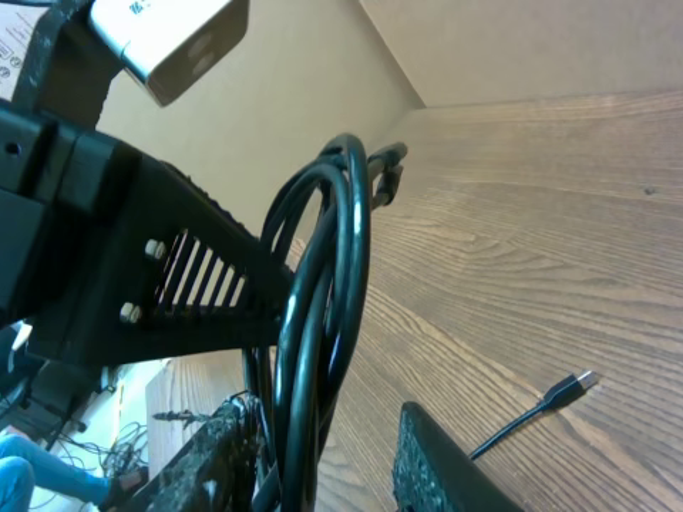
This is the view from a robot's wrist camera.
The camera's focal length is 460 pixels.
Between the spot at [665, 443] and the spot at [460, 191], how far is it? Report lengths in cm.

Around 41.9 cm.

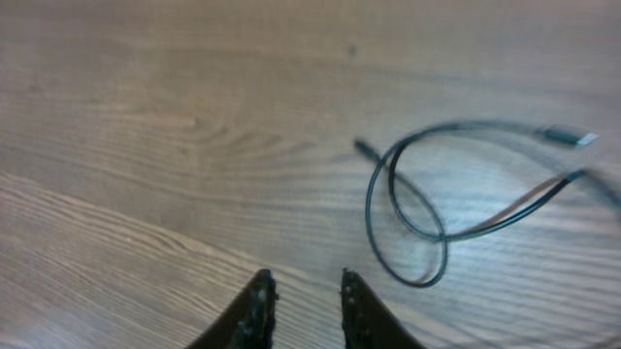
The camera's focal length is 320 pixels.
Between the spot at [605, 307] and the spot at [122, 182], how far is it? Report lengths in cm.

Around 45.4 cm.

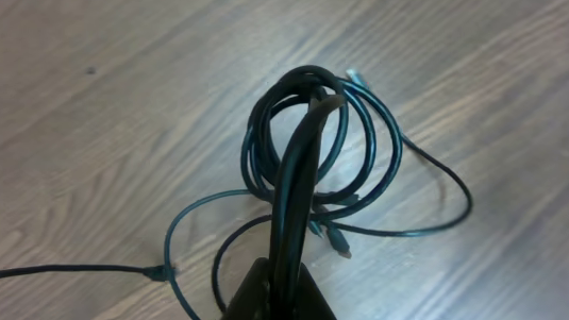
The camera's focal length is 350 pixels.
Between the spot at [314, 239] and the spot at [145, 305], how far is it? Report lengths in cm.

Around 18.3 cm.

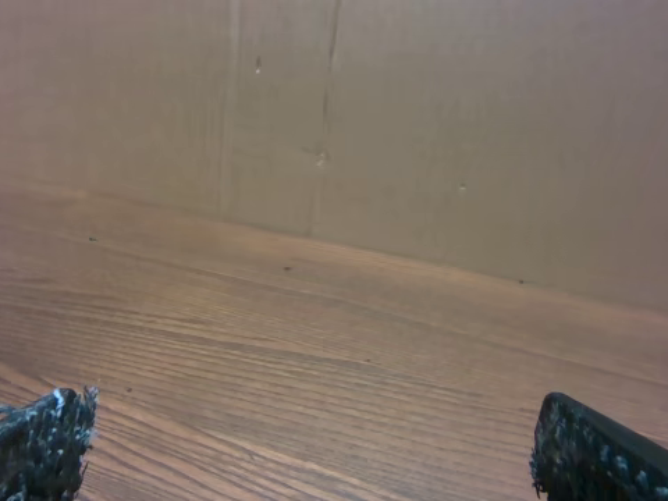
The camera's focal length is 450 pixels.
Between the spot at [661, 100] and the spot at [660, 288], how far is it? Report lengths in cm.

Around 22.6 cm.

